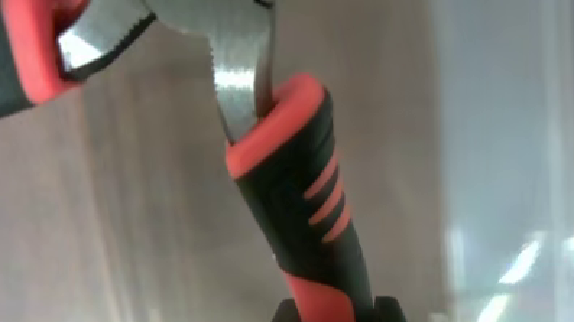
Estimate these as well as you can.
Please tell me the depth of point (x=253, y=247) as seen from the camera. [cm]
About 23.3 cm
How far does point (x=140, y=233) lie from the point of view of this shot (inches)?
About 8.9 in
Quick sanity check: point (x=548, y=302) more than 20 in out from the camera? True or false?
False
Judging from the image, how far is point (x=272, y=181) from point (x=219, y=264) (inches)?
About 6.7 in
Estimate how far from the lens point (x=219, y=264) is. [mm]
About 232 mm
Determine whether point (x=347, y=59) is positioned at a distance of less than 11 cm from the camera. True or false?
False
